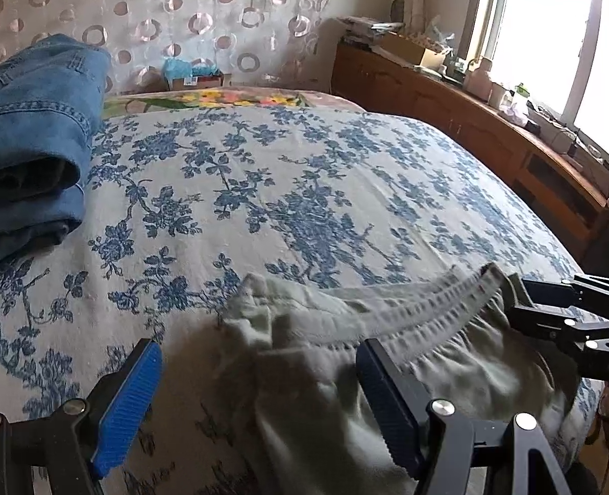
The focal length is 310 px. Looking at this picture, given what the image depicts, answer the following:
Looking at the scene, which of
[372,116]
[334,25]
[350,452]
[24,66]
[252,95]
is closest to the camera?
[350,452]

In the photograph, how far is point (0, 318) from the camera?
0.11m

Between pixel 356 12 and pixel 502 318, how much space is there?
2.36 meters

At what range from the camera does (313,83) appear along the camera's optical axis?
204.4cm

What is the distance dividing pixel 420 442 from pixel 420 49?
1.91m

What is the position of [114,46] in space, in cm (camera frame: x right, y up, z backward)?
(-103.2, 120.1, -130.4)

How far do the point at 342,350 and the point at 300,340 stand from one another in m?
0.02

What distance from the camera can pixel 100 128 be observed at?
0.920 feet

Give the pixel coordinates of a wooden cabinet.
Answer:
[445,105]

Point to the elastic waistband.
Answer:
(430, 310)

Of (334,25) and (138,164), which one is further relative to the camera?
(334,25)

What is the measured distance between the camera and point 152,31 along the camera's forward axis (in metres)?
1.37

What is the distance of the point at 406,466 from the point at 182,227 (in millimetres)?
180

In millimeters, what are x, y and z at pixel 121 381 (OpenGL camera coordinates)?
(-53, -40, -76)

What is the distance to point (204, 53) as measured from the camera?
162.8cm

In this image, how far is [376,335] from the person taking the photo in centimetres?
13.3

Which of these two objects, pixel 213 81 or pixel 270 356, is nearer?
pixel 270 356

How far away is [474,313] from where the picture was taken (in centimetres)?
16.6

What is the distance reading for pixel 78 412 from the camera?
0.06 m

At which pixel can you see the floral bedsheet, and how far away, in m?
(266,187), 0.244 m
